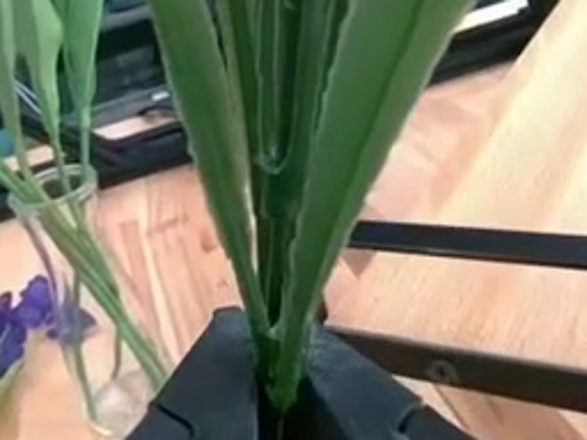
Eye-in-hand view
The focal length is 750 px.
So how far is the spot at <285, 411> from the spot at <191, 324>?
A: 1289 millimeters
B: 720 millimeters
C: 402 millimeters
C
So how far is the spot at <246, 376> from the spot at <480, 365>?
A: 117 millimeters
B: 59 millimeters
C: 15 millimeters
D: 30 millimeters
A
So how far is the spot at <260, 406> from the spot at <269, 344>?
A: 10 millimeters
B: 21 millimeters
A
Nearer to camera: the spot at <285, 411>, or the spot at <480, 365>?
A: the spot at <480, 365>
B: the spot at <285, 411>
B
